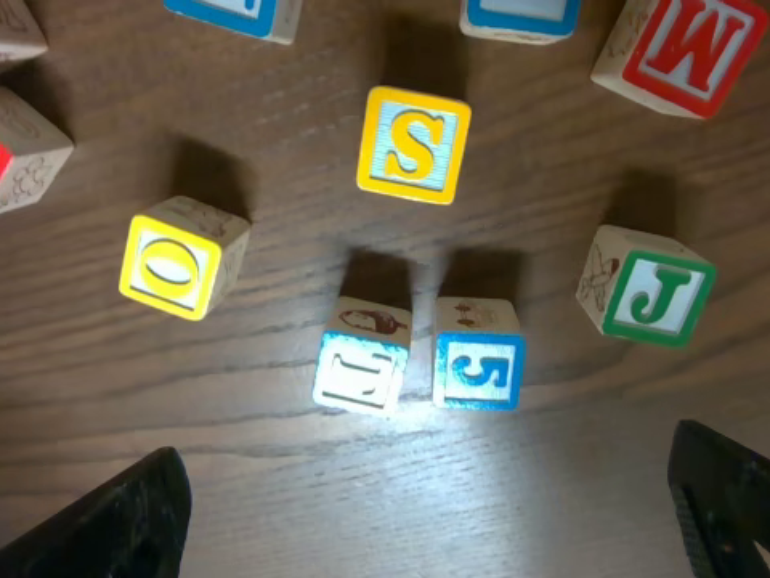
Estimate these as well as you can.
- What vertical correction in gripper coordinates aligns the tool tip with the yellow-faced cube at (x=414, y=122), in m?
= 0.052 up
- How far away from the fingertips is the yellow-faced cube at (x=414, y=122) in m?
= 0.098
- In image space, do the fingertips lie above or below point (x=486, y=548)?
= above
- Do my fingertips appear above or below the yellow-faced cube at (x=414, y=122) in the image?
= below
